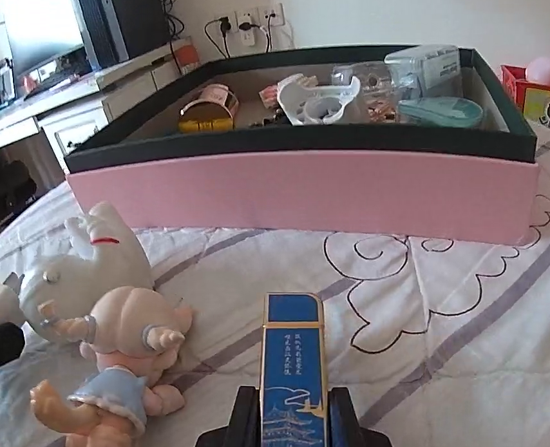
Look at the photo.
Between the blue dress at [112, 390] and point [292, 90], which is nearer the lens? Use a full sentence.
Weighing point [292, 90] against the blue dress at [112, 390] for camera distance, the nearer is the blue dress at [112, 390].

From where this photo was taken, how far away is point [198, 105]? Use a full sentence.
The depth at point [198, 105] is 0.307 meters.

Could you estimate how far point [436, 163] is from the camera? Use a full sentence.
The camera is separated from point [436, 163] by 0.168 meters.

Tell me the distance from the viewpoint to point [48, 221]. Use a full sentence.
The image puts point [48, 221] at a depth of 0.291 meters.

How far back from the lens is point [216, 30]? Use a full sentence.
Point [216, 30] is at a depth of 1.333 meters.

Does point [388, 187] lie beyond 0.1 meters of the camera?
yes

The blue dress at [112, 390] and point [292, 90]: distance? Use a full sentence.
The distance separating the blue dress at [112, 390] and point [292, 90] is roughly 0.207 meters.

